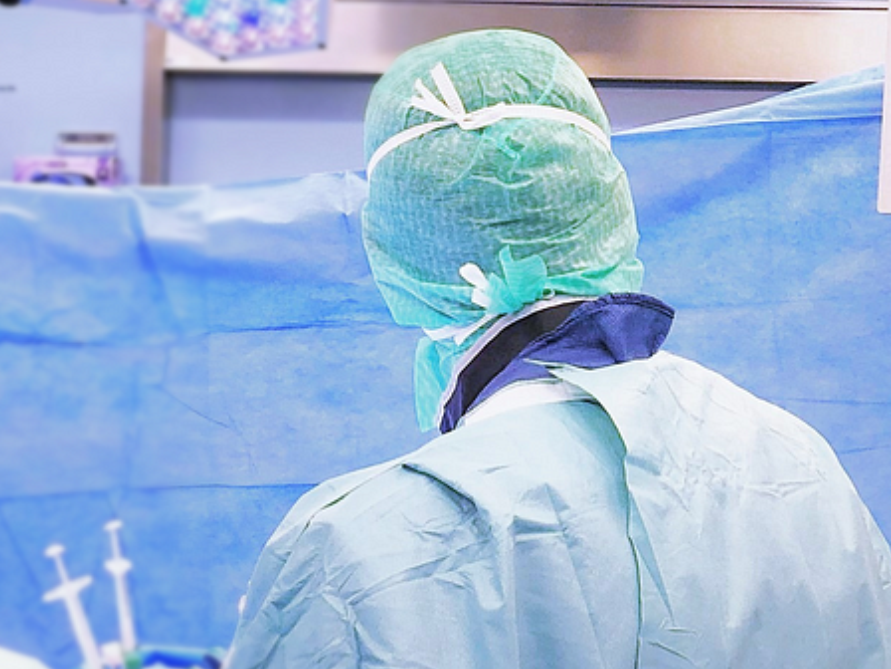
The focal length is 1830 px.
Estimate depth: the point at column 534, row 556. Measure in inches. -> 48.8
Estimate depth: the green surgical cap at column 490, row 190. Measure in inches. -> 54.6
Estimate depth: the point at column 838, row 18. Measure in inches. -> 59.3
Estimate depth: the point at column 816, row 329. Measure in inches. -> 66.4
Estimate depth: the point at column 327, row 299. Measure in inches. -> 69.5
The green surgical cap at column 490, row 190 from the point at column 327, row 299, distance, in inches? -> 16.3
